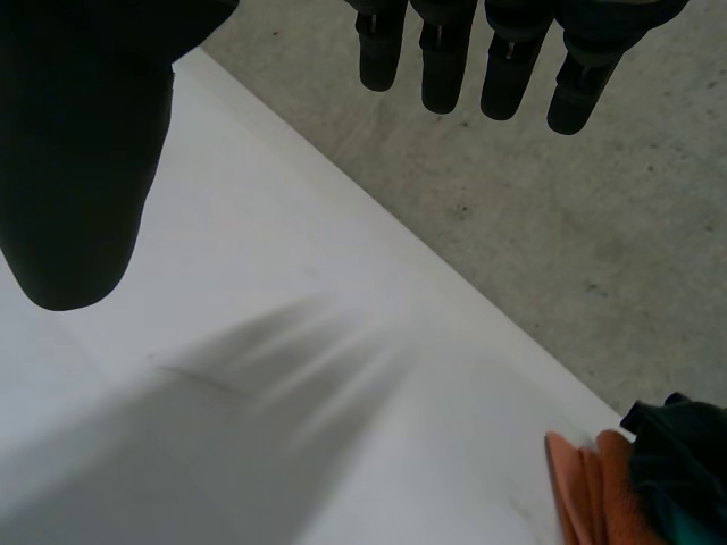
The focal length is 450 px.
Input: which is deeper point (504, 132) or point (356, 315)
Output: point (504, 132)
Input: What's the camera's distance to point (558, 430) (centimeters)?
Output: 42
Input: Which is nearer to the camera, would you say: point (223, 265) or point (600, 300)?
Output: point (223, 265)
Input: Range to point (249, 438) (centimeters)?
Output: 20
